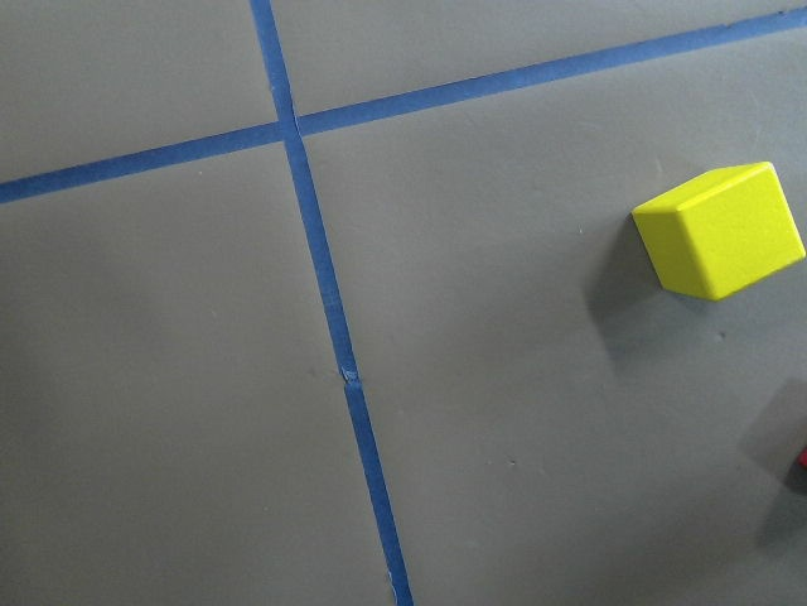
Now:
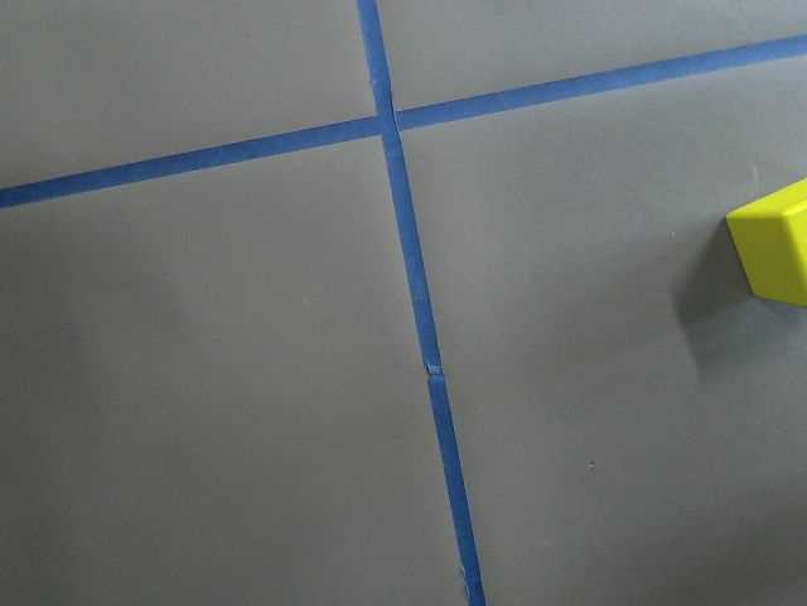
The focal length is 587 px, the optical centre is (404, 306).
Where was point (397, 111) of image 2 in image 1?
[299, 117]
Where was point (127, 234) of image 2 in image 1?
[26, 250]
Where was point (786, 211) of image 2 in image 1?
[680, 206]
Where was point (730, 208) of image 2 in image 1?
[636, 203]
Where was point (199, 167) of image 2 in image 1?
[97, 179]
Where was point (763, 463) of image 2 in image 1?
[681, 454]
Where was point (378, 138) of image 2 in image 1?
[281, 144]
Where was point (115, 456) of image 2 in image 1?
[26, 478]
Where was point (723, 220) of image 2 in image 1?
[629, 215]
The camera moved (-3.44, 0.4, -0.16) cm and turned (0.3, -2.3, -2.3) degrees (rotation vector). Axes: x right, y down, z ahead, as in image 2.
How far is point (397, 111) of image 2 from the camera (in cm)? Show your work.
In image 1: (299, 117)
Lens distortion: small
Corrected for the turn = (299, 117) rotated by (-0.3, 2.3, 2.3) degrees = (331, 118)
Disparity in x = 331 - 397 = -66 px
Pixels from centre = 331 - 404 = -73 px
Depth = (focal length * move right - pixels from centre * move ahead) / disparity = (587 * (-3.44) - (-73) * (-0.16)) / (-66) = (-2019.28 - 11.68) / (-66) = -2030.96 / (-66) = 30.8 cm
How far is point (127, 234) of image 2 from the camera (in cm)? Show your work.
In image 1: (26, 250)
Lens distortion: small
Corrected for the turn = (26, 250) rotated by (-0.3, 2.3, 2.3) degrees = (61, 240)
Disparity in x = 61 - 127 = -66 px
Pixels from centre = 61 - 404 = -343 px
Depth = (focal length * move right - pixels from centre * move ahead) / disparity = (587 * (-3.44) - (-343) * (-0.16)) / (-66) = (-2019.28 - 54.88) / (-66) = -2074.16 / (-66) = 31.4 cm
